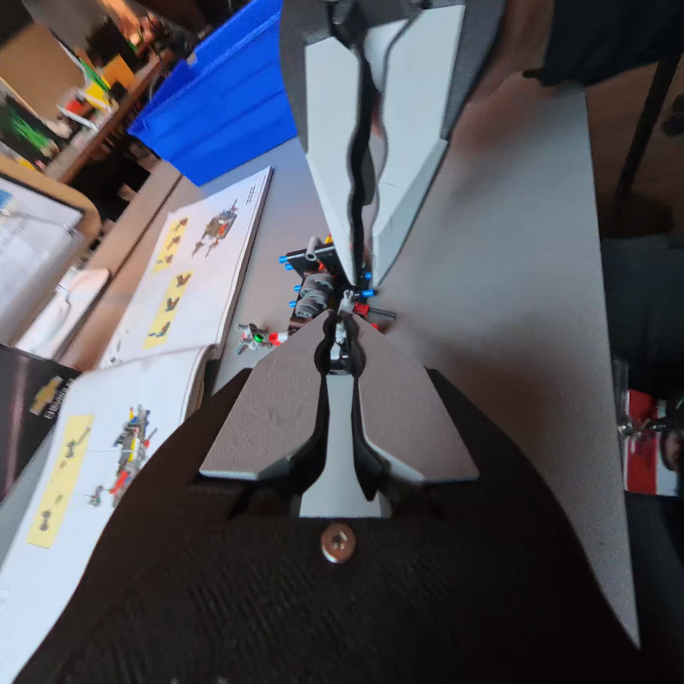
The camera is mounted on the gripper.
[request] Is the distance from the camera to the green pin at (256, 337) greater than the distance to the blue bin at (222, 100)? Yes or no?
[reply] No
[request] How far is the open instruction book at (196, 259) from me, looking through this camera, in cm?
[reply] The depth is 34.5 cm.
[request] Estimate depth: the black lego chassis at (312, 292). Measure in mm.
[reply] Around 189 mm.
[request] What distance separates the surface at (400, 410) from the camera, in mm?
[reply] It's about 80 mm away.
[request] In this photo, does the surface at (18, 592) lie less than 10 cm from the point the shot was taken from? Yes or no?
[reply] No
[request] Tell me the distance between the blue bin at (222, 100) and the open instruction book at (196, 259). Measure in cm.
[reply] Roughly 19.6 cm in a straight line.
